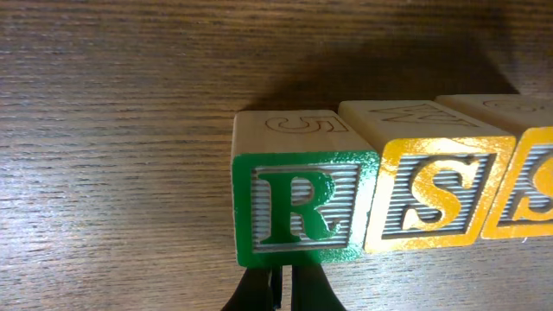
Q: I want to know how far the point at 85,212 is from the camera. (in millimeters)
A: I'd estimate 90 mm.
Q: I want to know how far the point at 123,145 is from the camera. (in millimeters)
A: I'd estimate 82 mm.
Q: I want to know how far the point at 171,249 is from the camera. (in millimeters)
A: I'd estimate 99 mm.
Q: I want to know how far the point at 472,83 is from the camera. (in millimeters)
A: I'd estimate 86 mm.
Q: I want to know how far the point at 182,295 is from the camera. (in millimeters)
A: I'd estimate 109 mm.
